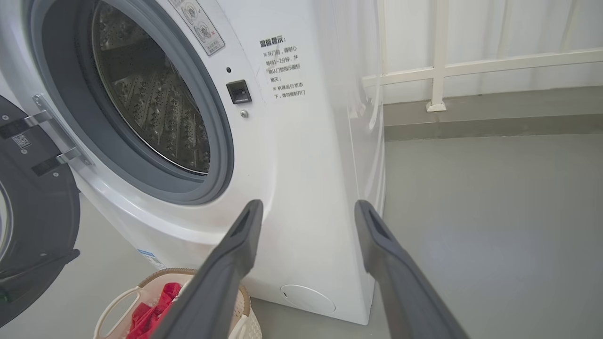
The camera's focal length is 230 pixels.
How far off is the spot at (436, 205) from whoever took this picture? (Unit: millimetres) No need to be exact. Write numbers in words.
Six hundred forty-three millimetres
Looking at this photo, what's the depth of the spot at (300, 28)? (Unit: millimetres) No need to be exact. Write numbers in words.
One hundred sixty-three millimetres
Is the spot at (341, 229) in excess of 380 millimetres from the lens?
No
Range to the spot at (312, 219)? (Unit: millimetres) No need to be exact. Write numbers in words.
Two hundred eighty-two millimetres
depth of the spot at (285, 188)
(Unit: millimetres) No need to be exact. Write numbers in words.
Two hundred sixty-six millimetres
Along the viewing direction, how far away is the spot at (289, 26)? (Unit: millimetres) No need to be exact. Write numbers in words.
One hundred sixty-five millimetres
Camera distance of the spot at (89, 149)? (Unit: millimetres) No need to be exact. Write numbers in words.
Four hundred fourteen millimetres
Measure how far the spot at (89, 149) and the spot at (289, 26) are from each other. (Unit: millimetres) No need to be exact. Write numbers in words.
Four hundred sixty-four millimetres
